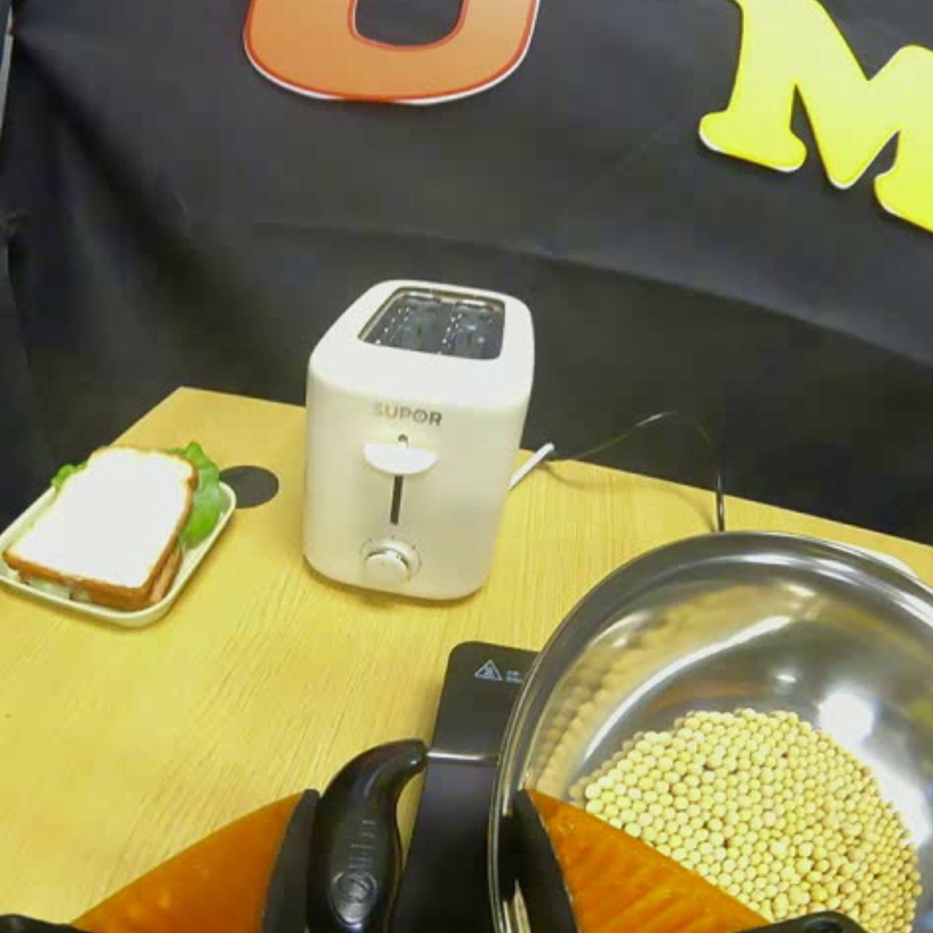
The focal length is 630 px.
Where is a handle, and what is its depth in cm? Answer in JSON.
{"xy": [358, 855], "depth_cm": 10.7}
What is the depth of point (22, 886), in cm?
18.4
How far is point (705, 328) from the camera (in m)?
0.543
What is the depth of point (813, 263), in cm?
48.8
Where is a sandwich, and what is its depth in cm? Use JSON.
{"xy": [103, 545], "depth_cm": 32.0}
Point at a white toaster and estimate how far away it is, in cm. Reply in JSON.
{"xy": [419, 361], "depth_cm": 31.0}
